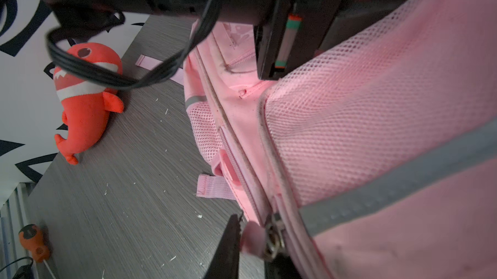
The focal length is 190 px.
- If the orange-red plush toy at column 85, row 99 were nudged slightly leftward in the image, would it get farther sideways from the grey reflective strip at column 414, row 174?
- yes
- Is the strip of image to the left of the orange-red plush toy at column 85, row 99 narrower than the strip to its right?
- yes
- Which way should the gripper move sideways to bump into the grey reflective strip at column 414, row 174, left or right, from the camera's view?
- right
